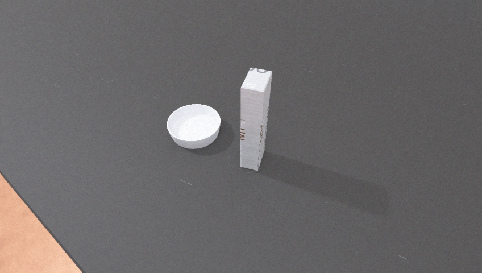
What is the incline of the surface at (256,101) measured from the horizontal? 90°
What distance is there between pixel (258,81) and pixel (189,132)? 13.1 cm
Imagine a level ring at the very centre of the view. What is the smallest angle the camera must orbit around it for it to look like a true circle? 43°
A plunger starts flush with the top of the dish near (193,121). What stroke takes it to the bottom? 1.2 cm
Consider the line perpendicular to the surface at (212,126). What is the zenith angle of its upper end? 0°
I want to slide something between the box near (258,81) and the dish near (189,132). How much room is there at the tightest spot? 3.6 cm
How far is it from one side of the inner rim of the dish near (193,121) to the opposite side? 5.9 cm
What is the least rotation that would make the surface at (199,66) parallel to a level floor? 0°
